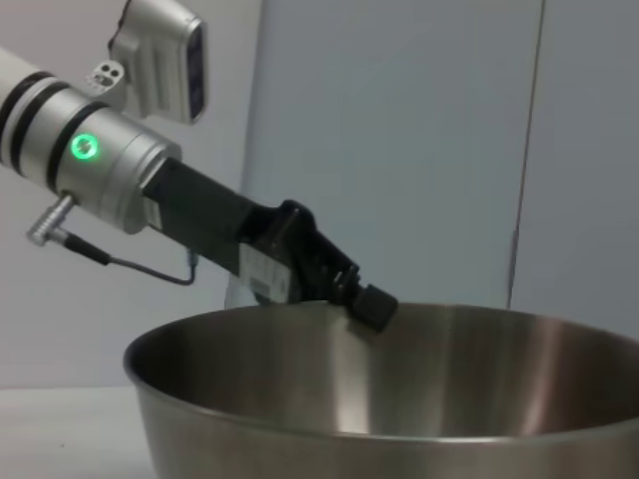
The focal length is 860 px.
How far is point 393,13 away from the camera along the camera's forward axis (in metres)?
0.805

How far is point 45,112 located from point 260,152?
491 mm

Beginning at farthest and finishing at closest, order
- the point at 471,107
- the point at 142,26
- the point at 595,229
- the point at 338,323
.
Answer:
the point at 471,107 > the point at 595,229 > the point at 142,26 > the point at 338,323

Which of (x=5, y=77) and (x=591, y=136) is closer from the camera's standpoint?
(x=5, y=77)

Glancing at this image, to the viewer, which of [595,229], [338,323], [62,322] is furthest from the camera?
[62,322]

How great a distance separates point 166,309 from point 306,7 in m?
0.348

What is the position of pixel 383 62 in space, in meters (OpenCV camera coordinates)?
(0.060, -0.165, 0.809)

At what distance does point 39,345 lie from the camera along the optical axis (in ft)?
2.747

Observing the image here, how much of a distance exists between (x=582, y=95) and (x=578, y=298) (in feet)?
0.490

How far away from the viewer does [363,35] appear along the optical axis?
83.4 cm

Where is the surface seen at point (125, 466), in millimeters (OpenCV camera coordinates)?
(-140, 164, 624)

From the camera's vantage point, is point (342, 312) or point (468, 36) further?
point (468, 36)

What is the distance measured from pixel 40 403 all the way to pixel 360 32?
45.7 cm

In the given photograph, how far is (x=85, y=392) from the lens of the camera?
2.811ft

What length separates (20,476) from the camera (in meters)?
0.568

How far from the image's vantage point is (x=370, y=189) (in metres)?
0.809

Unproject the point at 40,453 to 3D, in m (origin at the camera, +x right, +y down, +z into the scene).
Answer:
(-0.201, 0.155, 0.629)

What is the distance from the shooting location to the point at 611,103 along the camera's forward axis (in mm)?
620

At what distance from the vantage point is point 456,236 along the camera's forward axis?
723 mm

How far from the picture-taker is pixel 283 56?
929 mm

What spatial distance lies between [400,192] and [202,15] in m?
0.302

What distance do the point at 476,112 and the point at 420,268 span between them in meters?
0.140
